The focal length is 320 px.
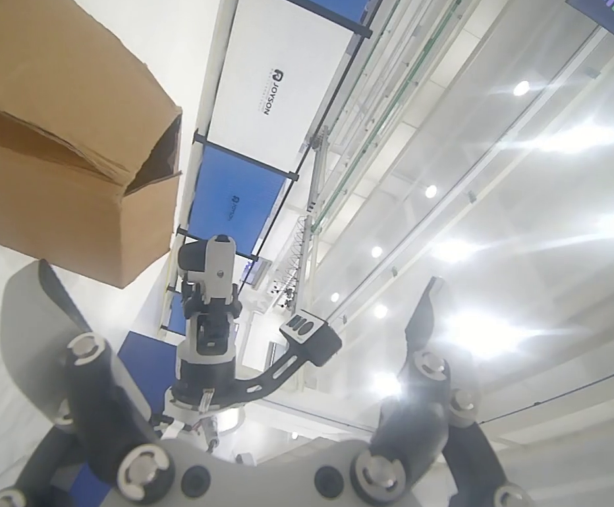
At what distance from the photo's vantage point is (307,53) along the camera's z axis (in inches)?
101.88

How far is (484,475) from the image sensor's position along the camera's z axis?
0.076 meters

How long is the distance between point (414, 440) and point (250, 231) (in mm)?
3896

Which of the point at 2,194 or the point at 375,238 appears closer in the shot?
the point at 2,194

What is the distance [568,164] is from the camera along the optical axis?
3.838 meters

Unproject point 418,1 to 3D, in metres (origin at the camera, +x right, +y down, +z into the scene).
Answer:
(1.591, -3.574, 4.603)

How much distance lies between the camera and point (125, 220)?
0.141m

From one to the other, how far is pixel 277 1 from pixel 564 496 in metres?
6.355

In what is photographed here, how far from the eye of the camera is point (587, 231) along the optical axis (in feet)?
12.432

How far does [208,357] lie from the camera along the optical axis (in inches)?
9.95

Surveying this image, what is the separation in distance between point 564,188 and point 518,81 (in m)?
1.406

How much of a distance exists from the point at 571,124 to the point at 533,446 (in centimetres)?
420.7

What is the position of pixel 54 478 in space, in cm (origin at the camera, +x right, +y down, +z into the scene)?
(-6.1, 5.5, 6.5)

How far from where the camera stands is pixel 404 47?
491.6 cm

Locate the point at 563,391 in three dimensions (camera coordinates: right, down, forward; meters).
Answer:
(3.224, 1.726, 4.098)

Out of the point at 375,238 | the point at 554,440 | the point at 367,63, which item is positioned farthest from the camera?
the point at 375,238

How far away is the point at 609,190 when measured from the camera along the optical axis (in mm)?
3578

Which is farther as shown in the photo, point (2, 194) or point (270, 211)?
point (270, 211)

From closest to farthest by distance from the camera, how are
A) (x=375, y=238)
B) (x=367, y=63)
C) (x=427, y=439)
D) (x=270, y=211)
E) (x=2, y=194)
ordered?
(x=427, y=439), (x=2, y=194), (x=270, y=211), (x=367, y=63), (x=375, y=238)

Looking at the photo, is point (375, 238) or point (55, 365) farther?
point (375, 238)

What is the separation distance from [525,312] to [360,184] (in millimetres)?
3393

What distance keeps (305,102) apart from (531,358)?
4381 mm

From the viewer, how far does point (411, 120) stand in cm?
549.8
